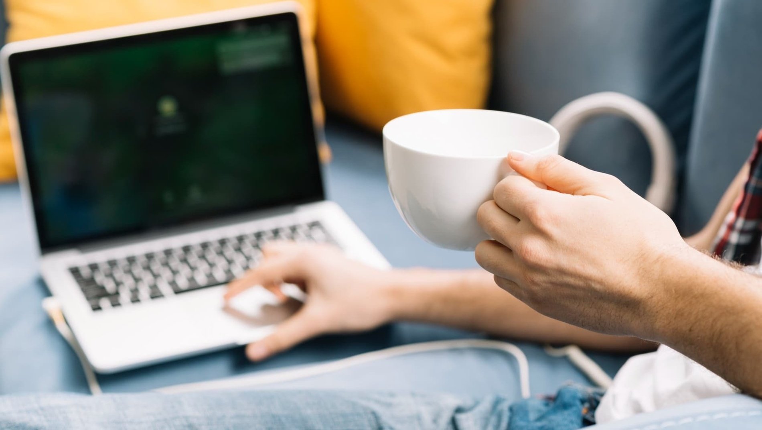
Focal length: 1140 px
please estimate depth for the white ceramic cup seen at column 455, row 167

Close to 69.7cm.

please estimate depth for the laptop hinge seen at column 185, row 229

Close to 115.2cm.

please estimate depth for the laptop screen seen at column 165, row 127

Close to 114.1cm.

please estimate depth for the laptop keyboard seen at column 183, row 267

Close to 108.4cm.

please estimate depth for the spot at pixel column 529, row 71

Close to 125.4cm.

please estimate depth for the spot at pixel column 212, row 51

Close to 114.5cm.

